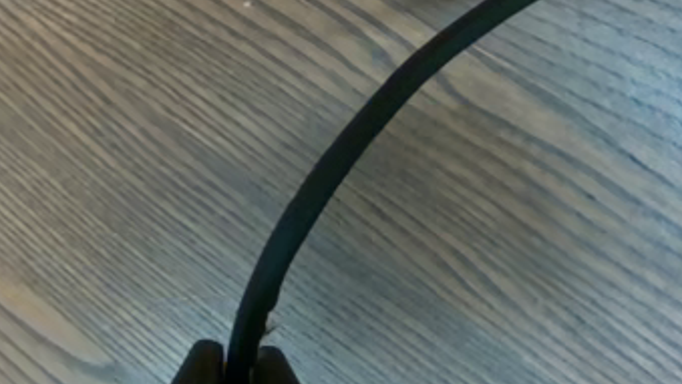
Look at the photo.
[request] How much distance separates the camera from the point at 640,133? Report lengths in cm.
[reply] 19.4 cm
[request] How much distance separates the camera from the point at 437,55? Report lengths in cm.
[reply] 19.7 cm
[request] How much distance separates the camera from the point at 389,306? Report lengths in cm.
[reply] 21.5 cm
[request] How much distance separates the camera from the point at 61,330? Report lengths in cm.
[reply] 24.2 cm
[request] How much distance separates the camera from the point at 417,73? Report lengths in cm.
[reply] 19.9 cm
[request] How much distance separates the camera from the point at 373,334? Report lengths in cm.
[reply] 21.8 cm
